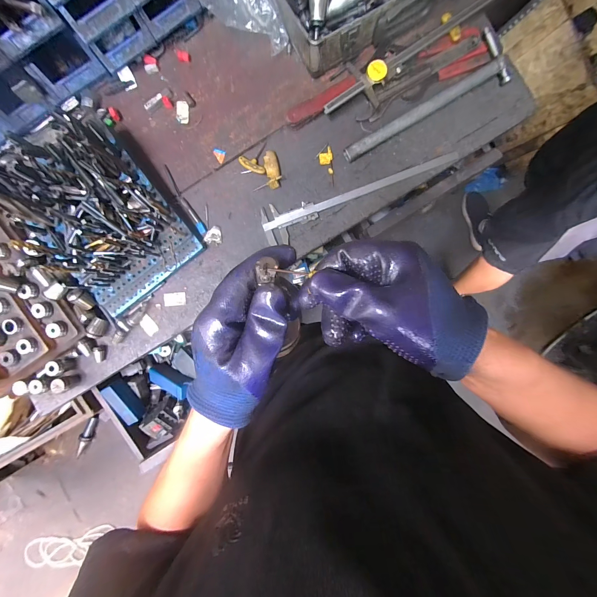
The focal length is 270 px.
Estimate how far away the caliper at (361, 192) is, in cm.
54.2
